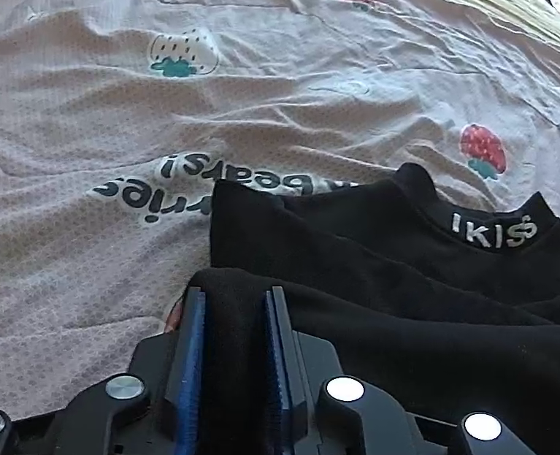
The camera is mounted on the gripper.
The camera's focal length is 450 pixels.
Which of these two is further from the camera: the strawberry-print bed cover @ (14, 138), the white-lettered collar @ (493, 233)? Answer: The white-lettered collar
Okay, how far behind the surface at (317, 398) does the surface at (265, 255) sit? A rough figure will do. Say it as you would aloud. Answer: Fifteen centimetres
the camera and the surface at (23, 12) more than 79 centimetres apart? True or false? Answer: False
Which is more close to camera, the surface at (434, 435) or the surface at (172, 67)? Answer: The surface at (434, 435)
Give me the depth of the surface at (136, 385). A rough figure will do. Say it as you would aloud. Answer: Eight centimetres
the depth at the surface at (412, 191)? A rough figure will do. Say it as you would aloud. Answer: Thirty centimetres
